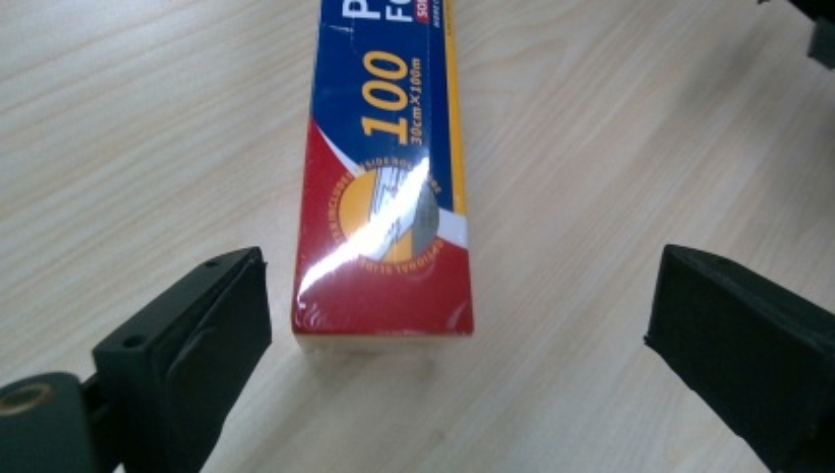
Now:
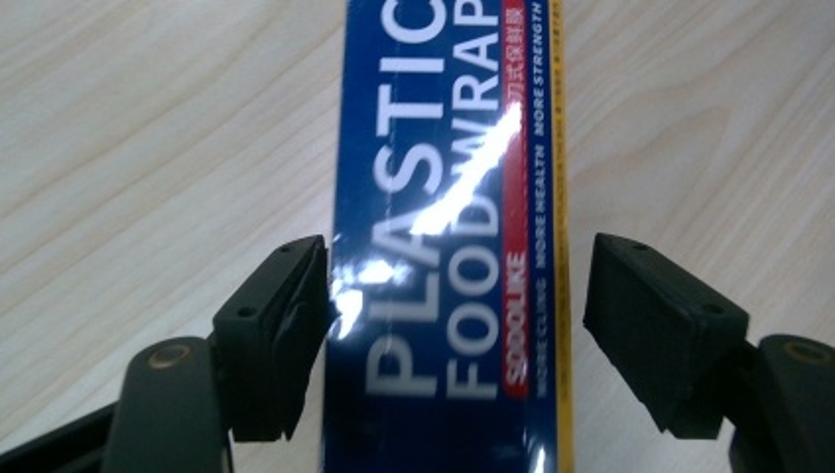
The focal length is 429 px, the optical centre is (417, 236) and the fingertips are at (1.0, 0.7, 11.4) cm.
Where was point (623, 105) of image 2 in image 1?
[499, 32]
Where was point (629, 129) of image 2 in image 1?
[504, 45]
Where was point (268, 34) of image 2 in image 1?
out of view
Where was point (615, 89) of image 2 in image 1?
[493, 23]
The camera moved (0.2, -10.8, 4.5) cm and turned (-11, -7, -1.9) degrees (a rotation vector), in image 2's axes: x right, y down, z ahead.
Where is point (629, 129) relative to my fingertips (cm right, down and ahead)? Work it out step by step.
Same point in image 1: (504, 45)
Lens distortion: small
Without the rotation = (504, 45) rotated by (11, 7, 1.9) degrees = (583, -70)
Disparity in y = -70 - 129 = -199 px
Pixels from centre = -70 - 236 = -306 px
Depth = (focal length * move down - pixels from centre * move ahead) / disparity = (429 * (-10.8) - (-306) * 4.5) / (-199) = (-4633.2 - (-1377)) / (-199) = -3256.2 / (-199) = 16.4 cm
Right of the camera = (x - centre x) * depth / focal length = (629 - 417) * 16.4 / 429 = 8.1 cm
Down from the camera = (y - centre y) * depth / focal length = (129 - 236) * 16.4 / 429 = -4.1 cm
From the fingertips = (right, down, depth) - fingertips = (8.1, -4.1, 16.4) - (1.0, 0.7, 11.4) = (7.1, -4.8, 5.0) cm
Between the fingers? no
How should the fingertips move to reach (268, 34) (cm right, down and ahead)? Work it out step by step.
Same point in image 1: out of view, so can't triangulate
Estimated depth: about 14.5 cm
Right of the camera = (x - centre x) * depth / focal length = (268 - 417) * 14.5 / 429 = -5.0 cm
Down from the camera = (y - centre y) * depth / focal length = (34 - 236) * 14.5 / 429 = -6.8 cm
From the fingertips = (right, down, depth) - fingertips = (-5.0, -6.8, 14.5) - (1.0, 0.7, 11.4) = (-6.0, -7.5, 3.1) cm
Between the fingers? no
